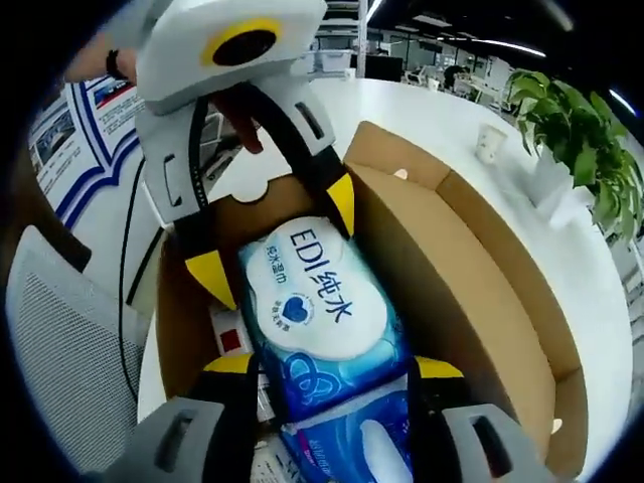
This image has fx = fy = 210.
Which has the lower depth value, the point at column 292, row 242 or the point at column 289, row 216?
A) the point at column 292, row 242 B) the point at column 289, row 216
A
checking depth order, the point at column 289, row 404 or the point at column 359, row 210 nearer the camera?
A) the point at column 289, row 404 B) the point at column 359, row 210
A
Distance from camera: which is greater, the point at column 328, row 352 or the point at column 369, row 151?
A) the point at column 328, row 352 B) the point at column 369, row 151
B
